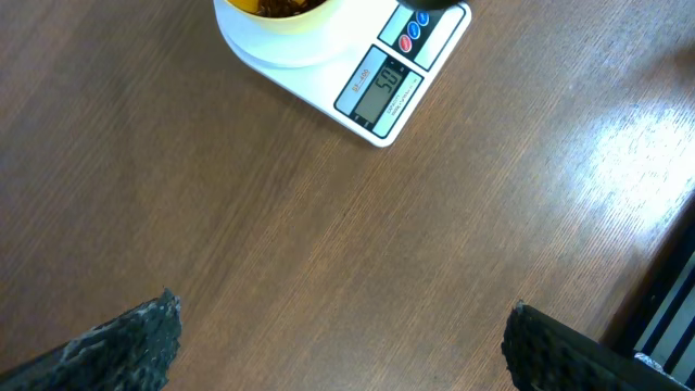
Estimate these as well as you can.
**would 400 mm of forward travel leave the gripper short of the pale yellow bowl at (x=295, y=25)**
No.

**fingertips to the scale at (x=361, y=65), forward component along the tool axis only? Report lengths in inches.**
The remaining forward travel before the fingers are even with the scale at (x=361, y=65) is 10.3 in.

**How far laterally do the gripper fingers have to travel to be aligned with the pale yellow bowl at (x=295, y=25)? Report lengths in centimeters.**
The sideways correction needed to align the end effector with the pale yellow bowl at (x=295, y=25) is 4.1 cm to the left.

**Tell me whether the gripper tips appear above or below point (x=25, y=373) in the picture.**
In the picture, the gripper tips are above point (x=25, y=373).

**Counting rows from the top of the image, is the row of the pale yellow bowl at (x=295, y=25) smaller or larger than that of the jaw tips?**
The row number is smaller for the pale yellow bowl at (x=295, y=25).

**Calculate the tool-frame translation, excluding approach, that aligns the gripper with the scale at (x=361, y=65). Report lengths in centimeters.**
The alignment correction needed for the scale at (x=361, y=65) in the end effector's frame is 1.2 cm to the right and 3.8 cm up.

